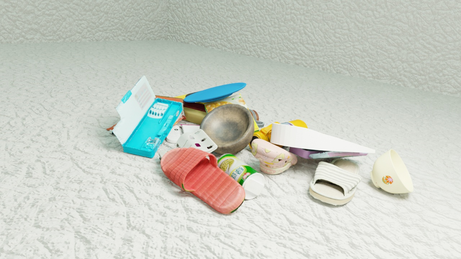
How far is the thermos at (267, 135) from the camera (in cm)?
106.1
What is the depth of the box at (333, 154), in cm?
97.6
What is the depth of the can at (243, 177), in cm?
78.9
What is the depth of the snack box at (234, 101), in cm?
108.1
